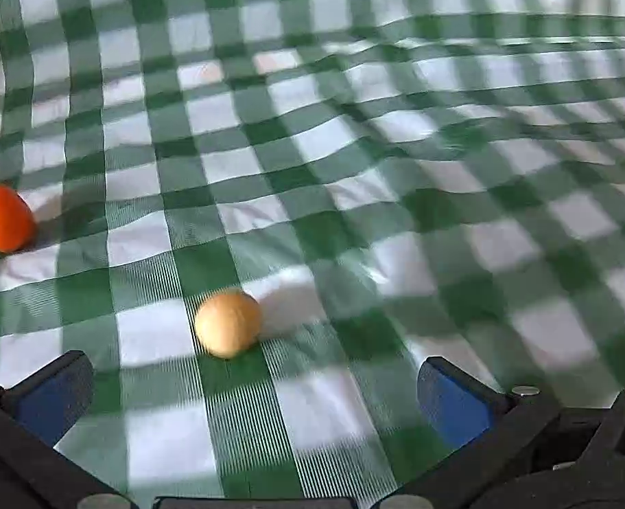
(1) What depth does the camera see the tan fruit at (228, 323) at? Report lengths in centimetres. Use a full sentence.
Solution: The depth of the tan fruit at (228, 323) is 19 centimetres.
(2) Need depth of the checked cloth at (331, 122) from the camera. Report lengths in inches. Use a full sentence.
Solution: In this image, the depth of the checked cloth at (331, 122) is roughly 13 inches.
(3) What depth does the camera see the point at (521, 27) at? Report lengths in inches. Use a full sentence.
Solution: The range from the camera to the point at (521, 27) is 17 inches.
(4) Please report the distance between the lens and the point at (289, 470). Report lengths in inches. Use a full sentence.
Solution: In camera coordinates, the point at (289, 470) has a depth of 7 inches.
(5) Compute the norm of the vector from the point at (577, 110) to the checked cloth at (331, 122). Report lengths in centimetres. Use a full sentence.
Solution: The real-world distance between the point at (577, 110) and the checked cloth at (331, 122) is approximately 21 centimetres.
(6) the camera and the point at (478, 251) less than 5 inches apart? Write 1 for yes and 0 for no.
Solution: 0
